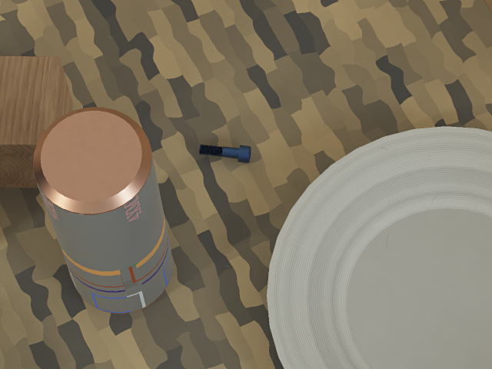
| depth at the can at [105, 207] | 25 in |
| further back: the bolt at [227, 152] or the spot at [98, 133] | The bolt at [227, 152] |
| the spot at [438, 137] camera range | 31 in |
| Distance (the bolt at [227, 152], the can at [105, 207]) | 6 in |
